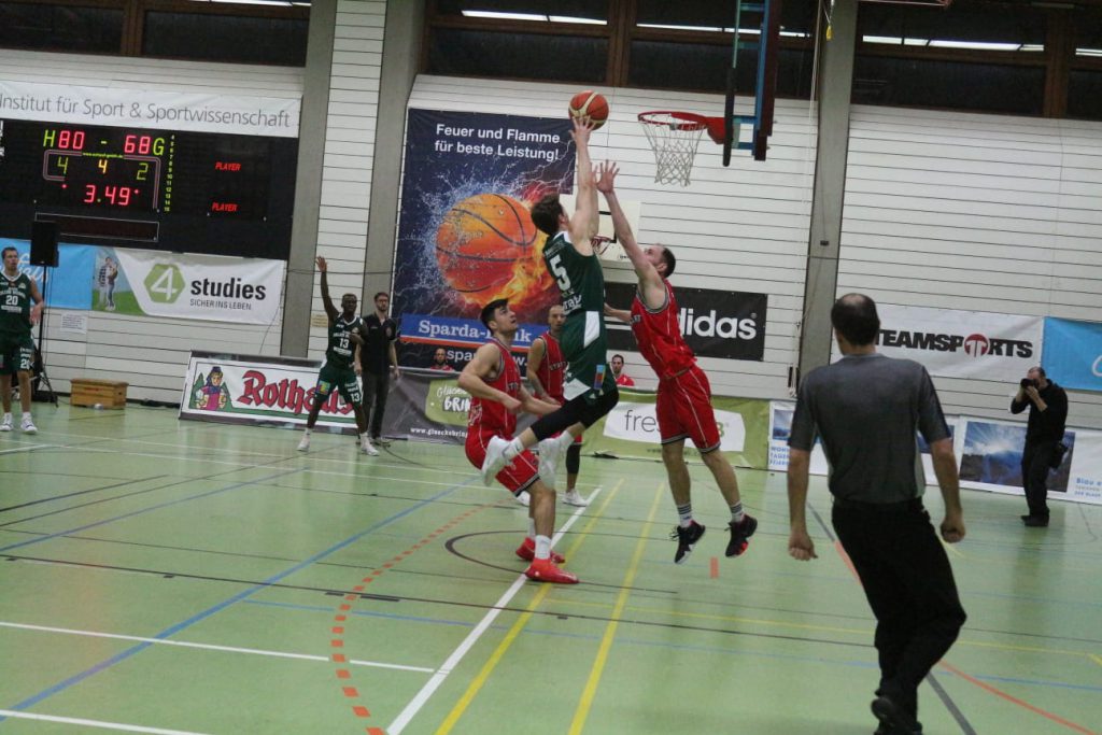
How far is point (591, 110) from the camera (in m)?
7.312
